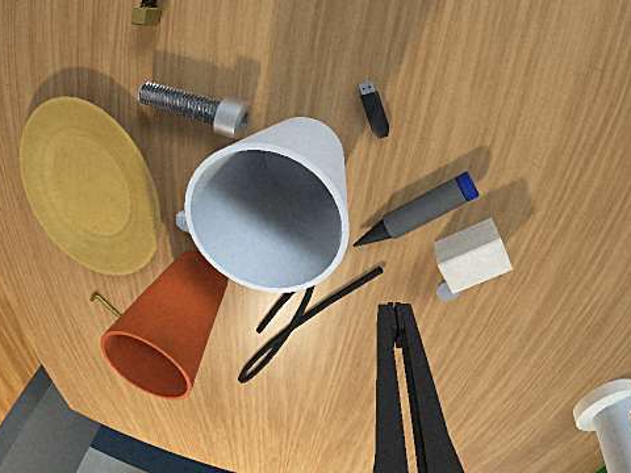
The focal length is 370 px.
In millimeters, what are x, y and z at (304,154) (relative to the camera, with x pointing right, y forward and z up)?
(-5, 148, 33)

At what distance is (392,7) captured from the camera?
180 mm

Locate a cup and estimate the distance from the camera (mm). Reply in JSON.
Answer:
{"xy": [272, 206], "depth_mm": 232}

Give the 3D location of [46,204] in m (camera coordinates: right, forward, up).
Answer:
(-0.257, 0.291, 0.030)

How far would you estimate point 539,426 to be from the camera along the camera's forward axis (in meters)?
0.37

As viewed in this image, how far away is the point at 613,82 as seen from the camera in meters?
0.17

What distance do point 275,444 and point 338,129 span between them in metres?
0.44

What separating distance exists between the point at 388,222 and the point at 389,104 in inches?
2.96

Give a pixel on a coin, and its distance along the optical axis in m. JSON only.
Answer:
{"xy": [444, 292], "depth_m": 0.275}

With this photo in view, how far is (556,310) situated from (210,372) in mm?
360

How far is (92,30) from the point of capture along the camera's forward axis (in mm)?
210

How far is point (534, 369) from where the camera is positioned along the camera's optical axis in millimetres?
312

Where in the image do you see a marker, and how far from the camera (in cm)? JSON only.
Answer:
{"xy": [422, 209], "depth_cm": 22.6}

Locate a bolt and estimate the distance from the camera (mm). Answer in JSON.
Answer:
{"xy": [200, 108], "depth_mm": 213}

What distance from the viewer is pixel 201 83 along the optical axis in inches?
8.77

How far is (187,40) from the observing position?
208mm

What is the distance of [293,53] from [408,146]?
9.1cm

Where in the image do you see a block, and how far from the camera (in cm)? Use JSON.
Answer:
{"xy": [472, 256], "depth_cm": 22.3}

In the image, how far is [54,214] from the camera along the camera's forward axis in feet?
0.97

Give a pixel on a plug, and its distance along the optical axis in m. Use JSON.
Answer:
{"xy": [373, 109], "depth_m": 0.210}
